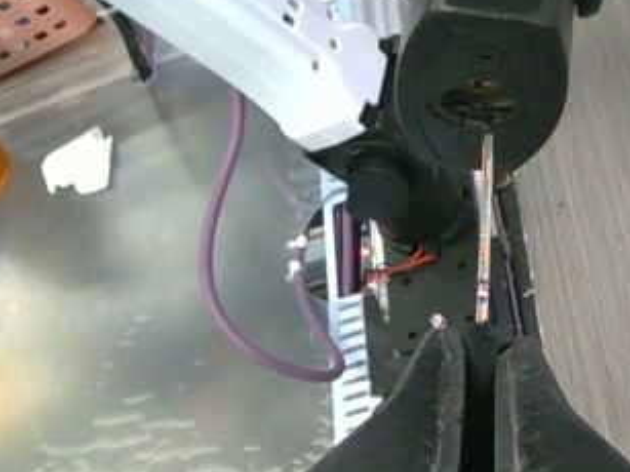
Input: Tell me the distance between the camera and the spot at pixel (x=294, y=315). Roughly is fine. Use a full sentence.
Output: Measured from the camera, the spot at pixel (x=294, y=315) is 64 centimetres away.
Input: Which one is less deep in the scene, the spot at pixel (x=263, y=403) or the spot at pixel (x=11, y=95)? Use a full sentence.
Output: In this photo, of the spot at pixel (x=263, y=403) and the spot at pixel (x=11, y=95), the one closer to the camera is the spot at pixel (x=263, y=403).
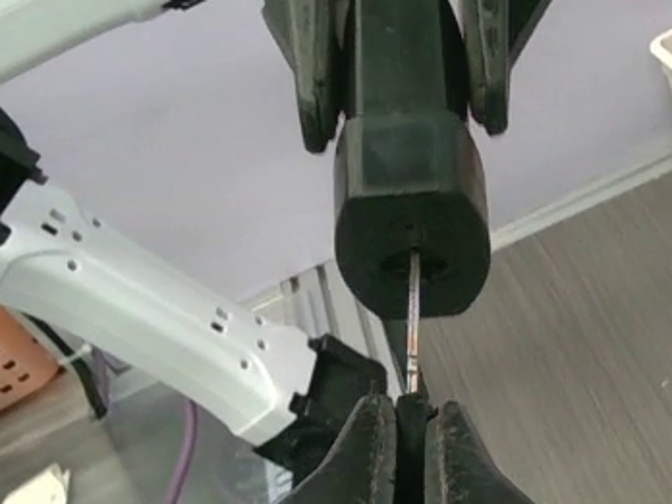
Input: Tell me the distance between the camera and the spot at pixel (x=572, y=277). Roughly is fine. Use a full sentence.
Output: Measured from the camera, the spot at pixel (x=572, y=277) is 69 centimetres away.
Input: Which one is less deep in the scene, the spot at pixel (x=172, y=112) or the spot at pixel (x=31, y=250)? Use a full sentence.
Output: In this photo, of the spot at pixel (x=172, y=112) and the spot at pixel (x=31, y=250), the one closer to the camera is the spot at pixel (x=31, y=250).
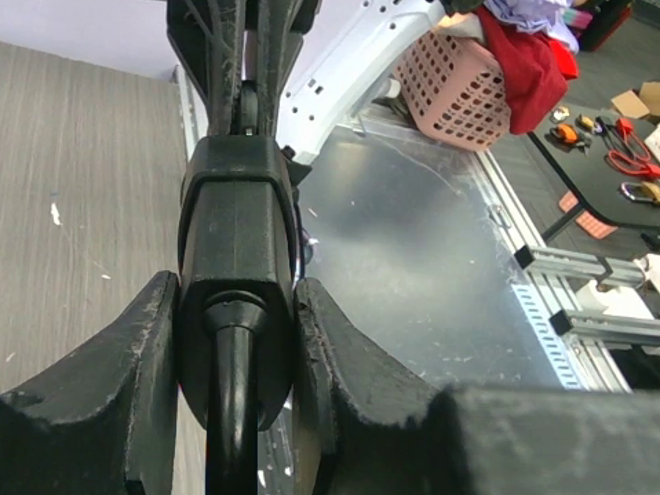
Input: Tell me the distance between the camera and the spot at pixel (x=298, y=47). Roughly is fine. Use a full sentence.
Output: Measured from the camera, the spot at pixel (x=298, y=47) is 24 centimetres away.
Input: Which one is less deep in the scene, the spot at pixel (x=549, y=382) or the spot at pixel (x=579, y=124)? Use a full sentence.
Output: In this photo, of the spot at pixel (x=549, y=382) and the spot at pixel (x=579, y=124), the one closer to the camera is the spot at pixel (x=549, y=382).
